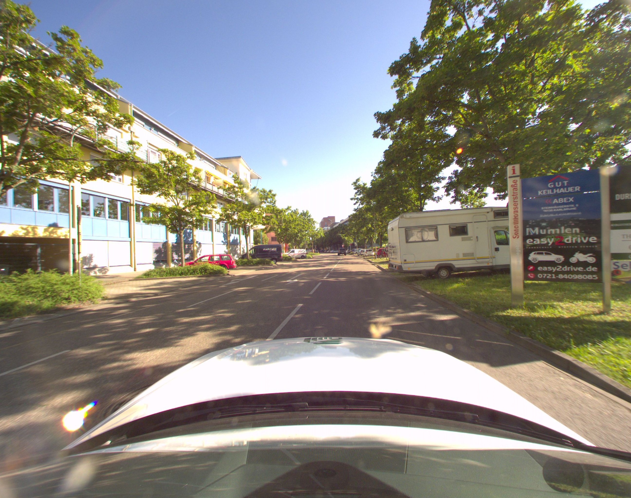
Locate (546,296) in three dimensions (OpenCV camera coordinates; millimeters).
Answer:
(5954, 1261, 6195)

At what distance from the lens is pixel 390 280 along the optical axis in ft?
37.0

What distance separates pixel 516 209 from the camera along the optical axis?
209 inches

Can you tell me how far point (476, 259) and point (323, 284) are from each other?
21.1 ft

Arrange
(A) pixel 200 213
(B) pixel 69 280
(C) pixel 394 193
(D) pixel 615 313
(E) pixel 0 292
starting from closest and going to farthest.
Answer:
(D) pixel 615 313, (E) pixel 0 292, (B) pixel 69 280, (C) pixel 394 193, (A) pixel 200 213

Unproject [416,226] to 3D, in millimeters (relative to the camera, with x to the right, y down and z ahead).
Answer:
(4078, -863, 9998)

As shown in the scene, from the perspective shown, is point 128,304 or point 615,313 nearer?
point 615,313

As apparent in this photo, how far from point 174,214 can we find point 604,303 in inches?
833

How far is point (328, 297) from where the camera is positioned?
7.59 meters

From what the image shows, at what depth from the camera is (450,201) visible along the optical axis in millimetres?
18113

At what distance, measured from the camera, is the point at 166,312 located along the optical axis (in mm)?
6623

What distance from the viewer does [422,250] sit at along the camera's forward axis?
998cm

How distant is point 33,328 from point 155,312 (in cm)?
243

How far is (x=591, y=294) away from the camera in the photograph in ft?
20.0

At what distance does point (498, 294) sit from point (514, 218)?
246 centimetres

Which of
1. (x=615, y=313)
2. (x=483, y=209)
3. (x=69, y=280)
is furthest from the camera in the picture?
(x=483, y=209)

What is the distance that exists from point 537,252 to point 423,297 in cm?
295

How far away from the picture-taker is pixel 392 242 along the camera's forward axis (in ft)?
37.0

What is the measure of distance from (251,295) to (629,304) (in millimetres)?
9791

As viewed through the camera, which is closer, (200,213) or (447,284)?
(447,284)

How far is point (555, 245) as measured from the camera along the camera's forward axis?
4982 millimetres

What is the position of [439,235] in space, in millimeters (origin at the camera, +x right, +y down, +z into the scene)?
(5013, -489, 9928)

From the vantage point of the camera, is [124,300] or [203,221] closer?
[124,300]
